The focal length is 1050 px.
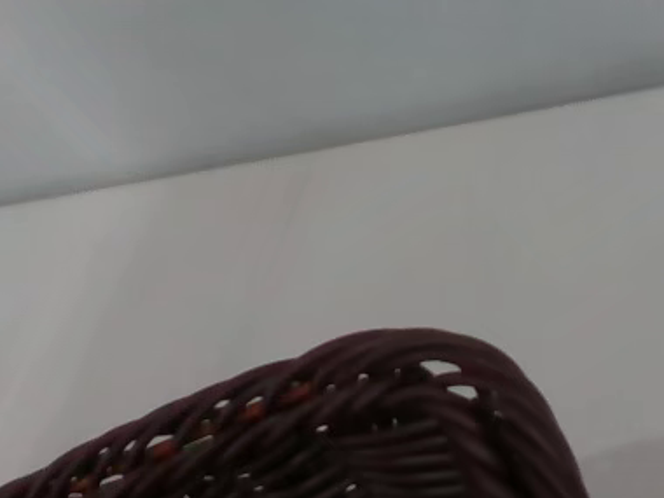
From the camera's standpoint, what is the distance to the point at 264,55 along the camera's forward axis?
1.588 ft

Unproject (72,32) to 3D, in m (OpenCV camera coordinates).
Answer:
(-0.117, -0.098, 0.483)

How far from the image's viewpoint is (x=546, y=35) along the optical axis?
1.500ft

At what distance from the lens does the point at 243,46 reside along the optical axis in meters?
0.481

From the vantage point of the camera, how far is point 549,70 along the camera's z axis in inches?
18.61

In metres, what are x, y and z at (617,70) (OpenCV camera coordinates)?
(0.126, -0.079, 0.467)

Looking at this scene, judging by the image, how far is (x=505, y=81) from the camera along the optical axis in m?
0.481

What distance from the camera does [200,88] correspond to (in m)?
0.505

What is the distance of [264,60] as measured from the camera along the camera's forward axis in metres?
0.486

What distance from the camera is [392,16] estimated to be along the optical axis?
1.503 feet

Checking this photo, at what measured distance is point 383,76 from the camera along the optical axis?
19.21 inches
